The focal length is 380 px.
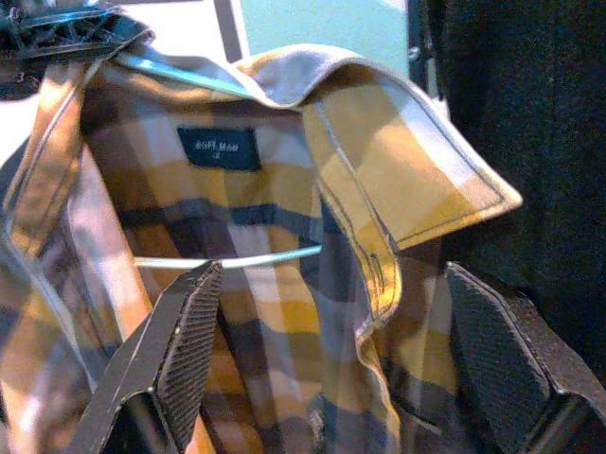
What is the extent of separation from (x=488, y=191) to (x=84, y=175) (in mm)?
200

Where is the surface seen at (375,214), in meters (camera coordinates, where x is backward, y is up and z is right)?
(-0.138, 0.002, 0.027)

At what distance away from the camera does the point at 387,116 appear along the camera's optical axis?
0.134 meters

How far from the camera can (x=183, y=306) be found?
0.087 meters

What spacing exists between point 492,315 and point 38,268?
22.7cm

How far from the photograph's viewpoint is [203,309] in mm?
95

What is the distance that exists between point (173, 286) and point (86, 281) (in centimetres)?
15.7

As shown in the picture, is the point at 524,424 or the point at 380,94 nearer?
the point at 524,424

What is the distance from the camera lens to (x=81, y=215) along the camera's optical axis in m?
0.211

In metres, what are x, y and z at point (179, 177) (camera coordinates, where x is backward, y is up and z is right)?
(-0.250, 0.028, -0.079)

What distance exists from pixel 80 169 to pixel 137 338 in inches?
6.48

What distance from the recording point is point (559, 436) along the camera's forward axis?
0.228 ft

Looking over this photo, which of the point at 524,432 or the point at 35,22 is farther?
the point at 35,22

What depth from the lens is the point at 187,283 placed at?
0.315 ft

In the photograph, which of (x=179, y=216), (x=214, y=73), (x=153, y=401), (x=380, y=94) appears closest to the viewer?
(x=153, y=401)

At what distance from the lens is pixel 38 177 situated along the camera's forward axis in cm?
19.9

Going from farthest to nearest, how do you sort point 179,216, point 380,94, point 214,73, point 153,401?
point 179,216
point 214,73
point 380,94
point 153,401

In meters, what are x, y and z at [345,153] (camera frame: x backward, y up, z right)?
(-0.145, 0.025, 0.017)

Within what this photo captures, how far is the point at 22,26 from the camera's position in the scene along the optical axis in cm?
19.0

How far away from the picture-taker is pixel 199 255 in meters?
0.280

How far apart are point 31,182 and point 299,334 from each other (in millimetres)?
185

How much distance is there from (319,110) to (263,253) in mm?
127
